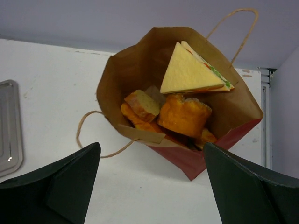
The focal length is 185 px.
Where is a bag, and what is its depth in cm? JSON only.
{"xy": [187, 156], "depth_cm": 33.1}
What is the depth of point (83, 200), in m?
0.114
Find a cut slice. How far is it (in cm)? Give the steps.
Position in the image: (141, 104)
Endpoints: (132, 93), (155, 116)
Apparent size = √((155 - 132)² + (116 - 93)²) = 33 px
Physical size ≈ 8.1 cm
Distance from the camera = focal length × physical size / apparent size = 185 × 8.1 / 33 = 45.4 cm
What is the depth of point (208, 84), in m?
0.332
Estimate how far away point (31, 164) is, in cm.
55.3
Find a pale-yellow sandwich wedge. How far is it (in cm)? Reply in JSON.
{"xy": [188, 72], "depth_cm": 36.5}
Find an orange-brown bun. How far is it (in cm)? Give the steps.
Position in the image: (183, 114)
Endpoints: (162, 106), (205, 123)
Apparent size = √((205 - 162)² + (123 - 106)²) = 46 px
Physical size ≈ 11.0 cm
Distance from the camera = focal length × physical size / apparent size = 185 × 11.0 / 46 = 44.2 cm
